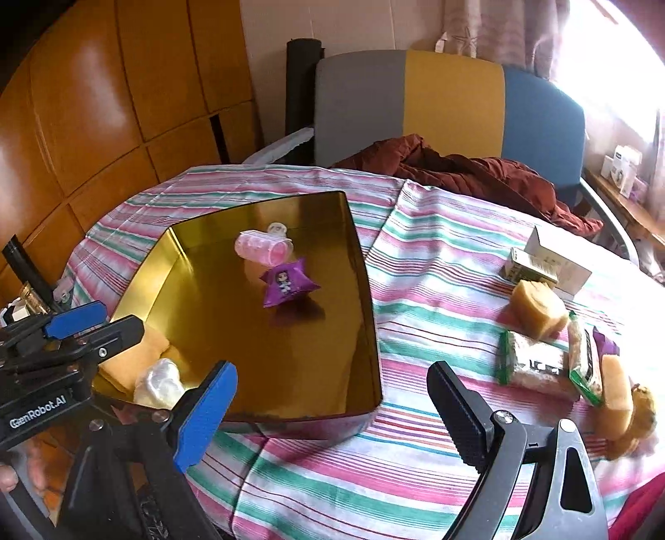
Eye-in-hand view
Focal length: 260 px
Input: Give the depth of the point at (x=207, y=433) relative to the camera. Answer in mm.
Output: 77 mm
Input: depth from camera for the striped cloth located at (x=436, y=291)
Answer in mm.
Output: 255 mm
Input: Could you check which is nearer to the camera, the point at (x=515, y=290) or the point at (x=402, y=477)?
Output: the point at (x=402, y=477)
